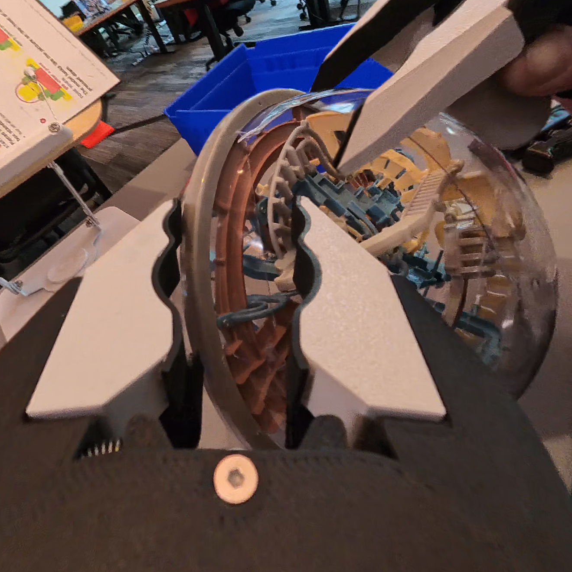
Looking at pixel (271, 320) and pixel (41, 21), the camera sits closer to pixel (271, 320).
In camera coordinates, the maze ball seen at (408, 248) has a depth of 159 millimetres.
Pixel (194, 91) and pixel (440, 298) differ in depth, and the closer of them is pixel (440, 298).
